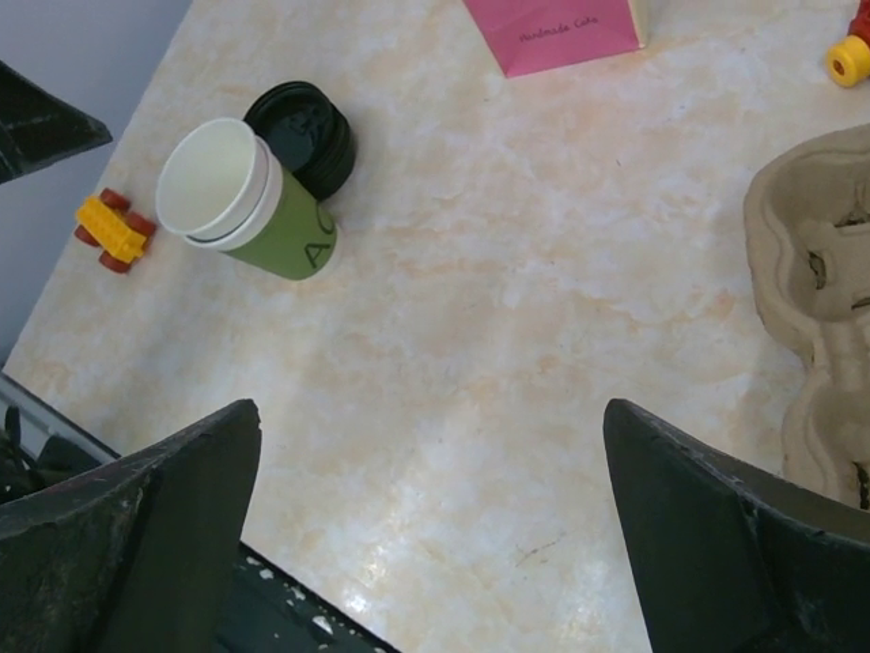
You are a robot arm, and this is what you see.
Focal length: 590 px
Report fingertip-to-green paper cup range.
284 millimeters
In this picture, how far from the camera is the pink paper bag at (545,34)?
430 millimeters
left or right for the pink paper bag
Right
